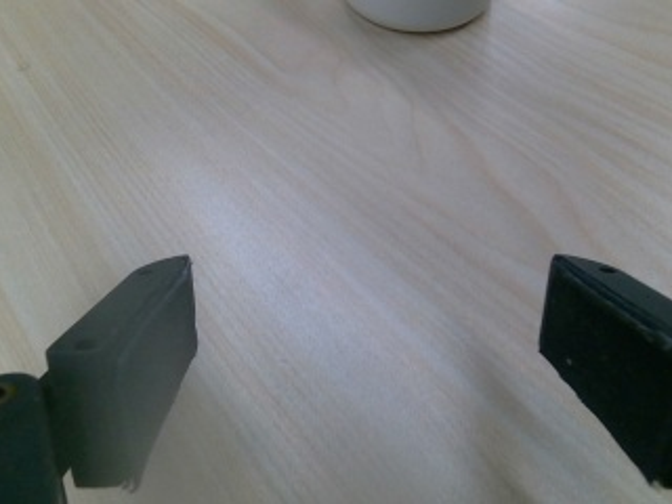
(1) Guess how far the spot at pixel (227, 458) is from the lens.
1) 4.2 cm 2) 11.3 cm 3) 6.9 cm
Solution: 2)
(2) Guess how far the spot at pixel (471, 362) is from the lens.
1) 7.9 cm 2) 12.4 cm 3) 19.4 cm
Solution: 2)
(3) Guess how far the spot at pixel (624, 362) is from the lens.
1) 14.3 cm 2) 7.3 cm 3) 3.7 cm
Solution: 2)
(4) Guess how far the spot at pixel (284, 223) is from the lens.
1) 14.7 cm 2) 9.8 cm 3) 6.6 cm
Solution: 1)
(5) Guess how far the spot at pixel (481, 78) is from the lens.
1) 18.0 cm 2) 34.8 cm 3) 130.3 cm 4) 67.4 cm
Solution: 1)
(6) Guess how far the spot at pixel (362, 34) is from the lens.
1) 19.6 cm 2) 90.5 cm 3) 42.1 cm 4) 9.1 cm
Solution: 1)
